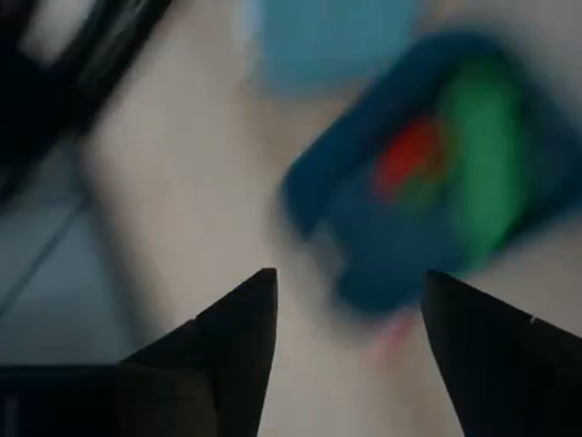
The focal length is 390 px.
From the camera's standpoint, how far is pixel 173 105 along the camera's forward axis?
38.7cm

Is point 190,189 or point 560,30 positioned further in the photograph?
point 190,189

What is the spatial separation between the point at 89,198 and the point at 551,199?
1.497 feet

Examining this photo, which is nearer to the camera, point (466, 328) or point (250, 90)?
point (466, 328)

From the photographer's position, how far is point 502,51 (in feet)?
0.607

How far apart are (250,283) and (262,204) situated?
9.20 inches

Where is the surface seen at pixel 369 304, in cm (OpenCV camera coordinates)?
(4.7, 5.1, 23.2)

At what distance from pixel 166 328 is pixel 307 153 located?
0.952 feet

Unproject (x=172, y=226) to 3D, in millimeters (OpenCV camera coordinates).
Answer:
(-119, 8, 404)

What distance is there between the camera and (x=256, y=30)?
31.4cm

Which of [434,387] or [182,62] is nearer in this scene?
[434,387]

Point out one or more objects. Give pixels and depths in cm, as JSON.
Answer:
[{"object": "small dark-blue rounded plastic tub", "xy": [445, 171], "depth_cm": 21.8}]

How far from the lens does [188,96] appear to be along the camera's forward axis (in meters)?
0.373

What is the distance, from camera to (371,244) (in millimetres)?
263

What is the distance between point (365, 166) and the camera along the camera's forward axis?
0.847 feet

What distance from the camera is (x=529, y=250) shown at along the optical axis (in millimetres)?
207

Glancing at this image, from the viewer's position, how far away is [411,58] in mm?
185

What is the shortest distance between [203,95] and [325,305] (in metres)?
0.216
